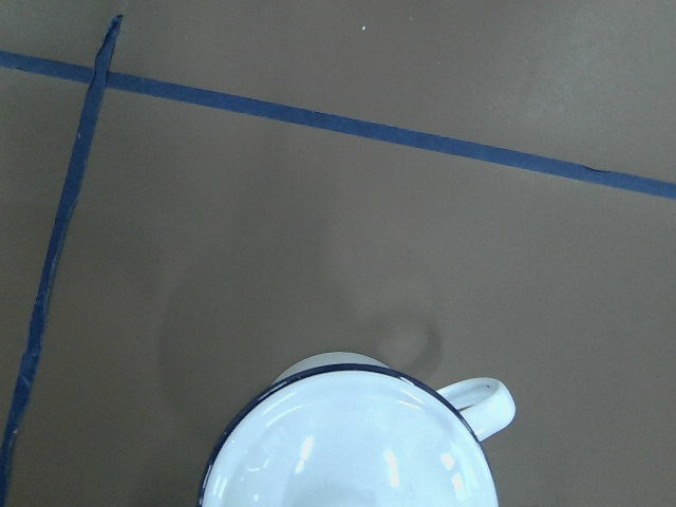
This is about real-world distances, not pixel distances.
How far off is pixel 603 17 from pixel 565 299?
0.178m

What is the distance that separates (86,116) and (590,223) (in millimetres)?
306

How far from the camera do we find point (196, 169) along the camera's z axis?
28.8 centimetres

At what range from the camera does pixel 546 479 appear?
0.283 metres

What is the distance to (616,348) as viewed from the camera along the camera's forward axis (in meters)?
0.289

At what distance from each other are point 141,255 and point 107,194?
0.041 m

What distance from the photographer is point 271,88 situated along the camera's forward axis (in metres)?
0.293

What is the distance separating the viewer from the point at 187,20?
0.294 m

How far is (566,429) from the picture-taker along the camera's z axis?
28.5 centimetres

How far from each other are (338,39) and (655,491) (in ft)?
1.071

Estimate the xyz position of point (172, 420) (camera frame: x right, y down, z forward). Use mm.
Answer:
(-94, 94, 278)

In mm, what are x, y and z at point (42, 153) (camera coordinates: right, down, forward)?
(-172, -60, 285)

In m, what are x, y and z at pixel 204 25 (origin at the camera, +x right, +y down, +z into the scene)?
(-0.080, -0.138, 0.294)

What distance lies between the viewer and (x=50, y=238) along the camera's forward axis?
0.282m

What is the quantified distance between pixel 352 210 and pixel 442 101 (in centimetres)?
8.6

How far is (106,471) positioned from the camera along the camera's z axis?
27.4cm

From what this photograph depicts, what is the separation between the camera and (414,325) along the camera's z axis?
0.938ft

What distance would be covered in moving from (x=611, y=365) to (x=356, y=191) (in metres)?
0.182
